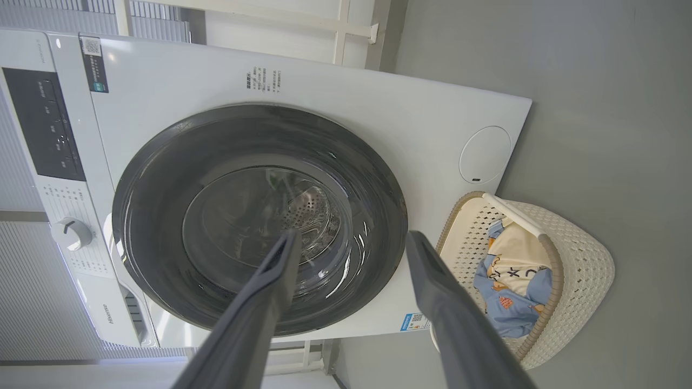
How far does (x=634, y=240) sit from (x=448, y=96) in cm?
30.9

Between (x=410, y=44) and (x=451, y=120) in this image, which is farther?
(x=410, y=44)

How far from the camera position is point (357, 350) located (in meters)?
1.335

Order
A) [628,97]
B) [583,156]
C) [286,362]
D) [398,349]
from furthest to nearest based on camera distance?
[286,362] → [398,349] → [583,156] → [628,97]

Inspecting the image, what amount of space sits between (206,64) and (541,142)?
0.537 meters

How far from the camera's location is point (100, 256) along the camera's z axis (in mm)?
438

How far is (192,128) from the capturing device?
0.338 metres

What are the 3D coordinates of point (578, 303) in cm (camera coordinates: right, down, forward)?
(28.4, 13.4, 31.3)

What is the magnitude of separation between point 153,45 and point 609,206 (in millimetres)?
628

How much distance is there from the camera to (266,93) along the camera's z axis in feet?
1.205

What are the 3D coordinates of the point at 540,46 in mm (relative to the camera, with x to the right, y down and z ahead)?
(353, -262, 466)

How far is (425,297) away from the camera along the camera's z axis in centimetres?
8.3

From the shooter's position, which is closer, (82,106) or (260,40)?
(82,106)

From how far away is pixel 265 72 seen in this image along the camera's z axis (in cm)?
35.6

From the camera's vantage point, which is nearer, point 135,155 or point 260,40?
point 135,155

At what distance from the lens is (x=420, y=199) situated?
1.622 feet

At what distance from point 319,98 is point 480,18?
1.691 feet

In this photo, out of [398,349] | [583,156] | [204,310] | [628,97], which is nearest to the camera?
[628,97]

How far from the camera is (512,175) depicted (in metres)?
0.512

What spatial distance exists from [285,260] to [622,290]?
465 millimetres

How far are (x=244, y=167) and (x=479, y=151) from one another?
1.300ft

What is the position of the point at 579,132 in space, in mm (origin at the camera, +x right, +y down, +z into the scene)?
(359, -92, 397)

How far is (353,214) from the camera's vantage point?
0.457 m
